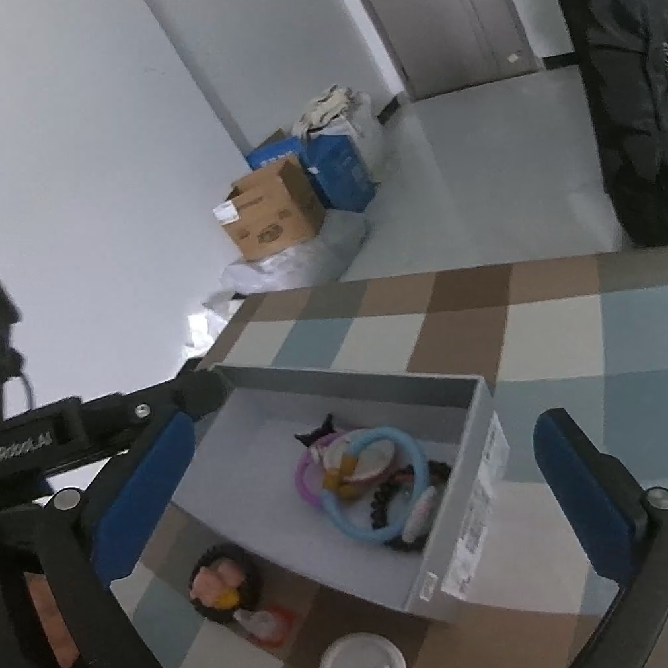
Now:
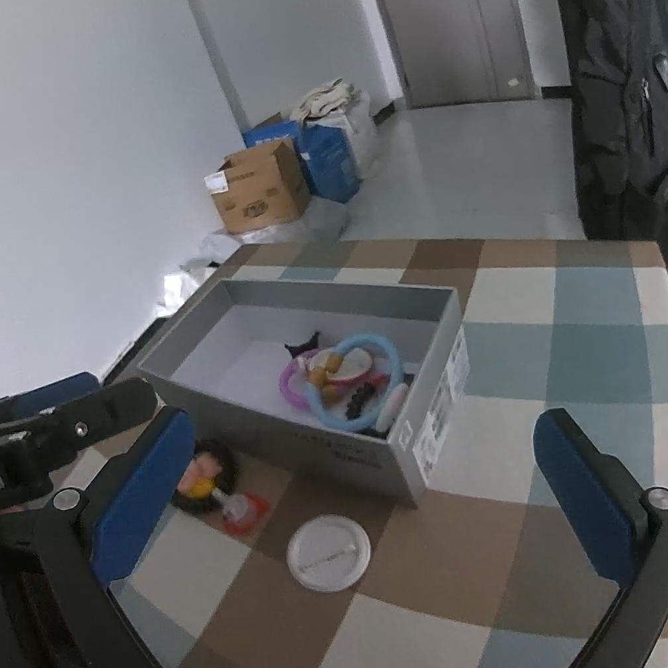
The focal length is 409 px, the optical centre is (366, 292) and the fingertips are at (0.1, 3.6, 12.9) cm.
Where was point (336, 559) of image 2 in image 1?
out of view
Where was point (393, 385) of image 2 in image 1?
[419, 491]
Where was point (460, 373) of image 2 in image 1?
[498, 462]
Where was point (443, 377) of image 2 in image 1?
[475, 487]
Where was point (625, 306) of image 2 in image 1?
out of view
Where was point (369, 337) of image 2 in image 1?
[387, 432]
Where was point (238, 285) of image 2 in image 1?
[235, 371]
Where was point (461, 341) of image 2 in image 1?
[495, 429]
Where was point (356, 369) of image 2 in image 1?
[376, 464]
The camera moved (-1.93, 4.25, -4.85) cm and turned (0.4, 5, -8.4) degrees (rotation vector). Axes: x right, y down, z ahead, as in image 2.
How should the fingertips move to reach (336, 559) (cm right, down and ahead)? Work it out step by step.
Same point in image 1: out of view, so can't triangulate
Depth by eye: about 16.6 cm
Right of the camera: about -1.4 cm
Down from the camera: about 12.9 cm
Offset = (right, down, depth) - fingertips = (-1.4, 12.9, 16.6) - (0.1, 3.6, 12.9) = (-1.5, 9.3, 3.7) cm
Between the fingers? no
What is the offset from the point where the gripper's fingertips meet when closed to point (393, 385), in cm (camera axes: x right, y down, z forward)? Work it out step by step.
Same point in image 1: (419, 491)
Lens distortion: too large to triangulate
Depth by eye: about 21.7 cm
Right of the camera: about 1.5 cm
Down from the camera: about 5.1 cm
Offset = (right, down, depth) - fingertips = (1.5, 5.1, 21.7) - (0.1, 3.6, 12.9) = (1.4, 1.5, 8.8) cm
Between the fingers? no
